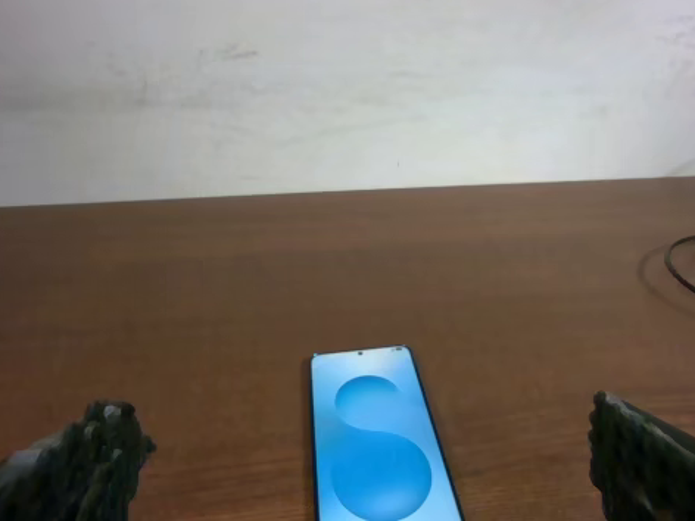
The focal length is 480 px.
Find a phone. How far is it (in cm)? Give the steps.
Position in the image: (380, 468)
Edge pixels: (312, 438), (436, 432)
Size in the image = √((436 - 312)² + (438 - 432)²) = 124 px
Actual size ≈ 7.6 cm
Depth = focal length × actual size / size in the image = 480 × 7.6 / 124 = 29.4 cm
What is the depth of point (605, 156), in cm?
65.5
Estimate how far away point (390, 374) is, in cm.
33.5
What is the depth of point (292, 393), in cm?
33.2
